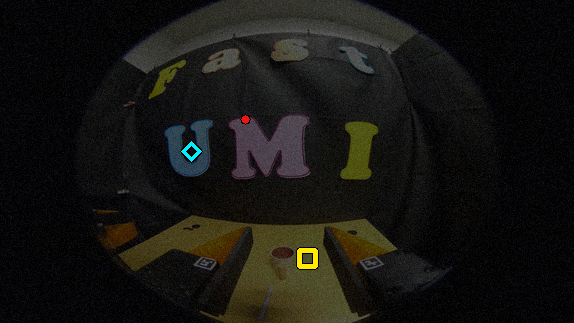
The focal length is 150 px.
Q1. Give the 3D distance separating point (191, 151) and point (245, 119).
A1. 32.9 cm

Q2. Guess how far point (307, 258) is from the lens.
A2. 42.6 cm

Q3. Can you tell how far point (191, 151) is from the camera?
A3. 60.0 cm

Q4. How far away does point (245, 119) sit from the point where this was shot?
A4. 58.1 cm

